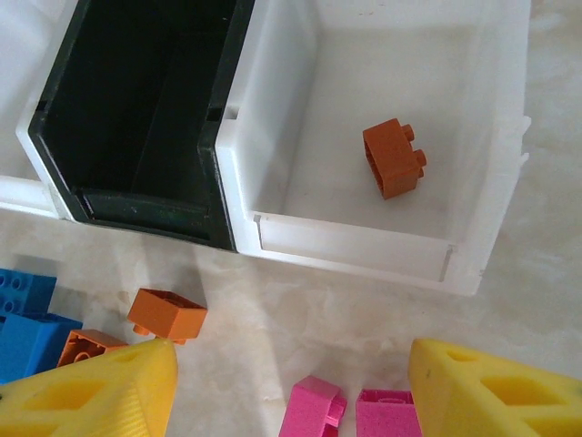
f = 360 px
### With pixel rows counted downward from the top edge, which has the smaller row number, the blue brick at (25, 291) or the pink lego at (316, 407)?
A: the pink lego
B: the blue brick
B

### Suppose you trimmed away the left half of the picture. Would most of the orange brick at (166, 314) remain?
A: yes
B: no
B

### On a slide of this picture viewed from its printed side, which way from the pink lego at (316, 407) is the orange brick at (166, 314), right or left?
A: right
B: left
B

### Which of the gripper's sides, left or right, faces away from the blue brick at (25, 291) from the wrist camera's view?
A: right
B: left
A

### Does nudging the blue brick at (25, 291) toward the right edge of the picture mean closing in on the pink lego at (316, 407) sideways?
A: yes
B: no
A

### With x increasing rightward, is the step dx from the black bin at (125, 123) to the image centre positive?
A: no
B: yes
B

